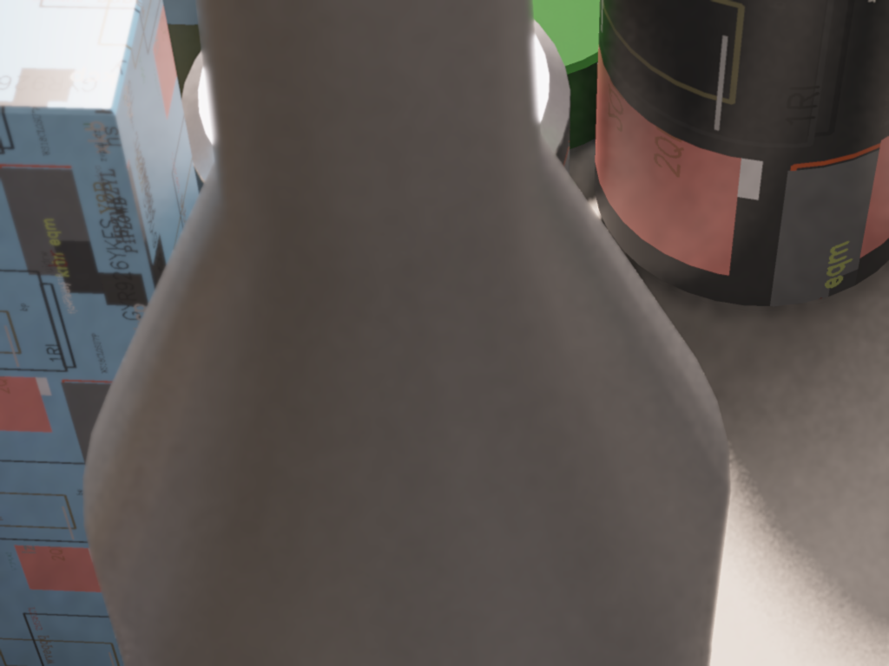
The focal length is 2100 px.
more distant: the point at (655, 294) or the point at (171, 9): The point at (655, 294)
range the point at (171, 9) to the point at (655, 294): 0.142 m
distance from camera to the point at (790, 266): 0.480 m
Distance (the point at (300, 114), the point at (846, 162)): 0.293 m
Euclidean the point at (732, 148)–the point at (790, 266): 0.041 m
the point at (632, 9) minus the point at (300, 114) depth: 0.262 m
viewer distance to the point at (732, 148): 0.452 m
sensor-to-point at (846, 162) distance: 0.456 m
